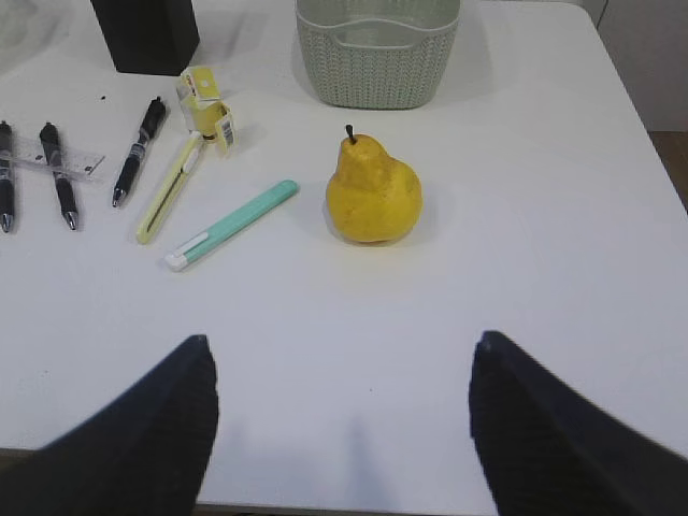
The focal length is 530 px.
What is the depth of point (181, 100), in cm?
49.6
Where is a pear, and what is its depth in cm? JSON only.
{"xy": [373, 188], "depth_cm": 37.7}
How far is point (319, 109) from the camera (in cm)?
53.2
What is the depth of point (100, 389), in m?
0.346
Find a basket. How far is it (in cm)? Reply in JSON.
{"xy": [376, 54], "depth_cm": 47.1}
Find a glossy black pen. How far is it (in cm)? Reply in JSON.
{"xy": [156, 112], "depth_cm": 51.4}
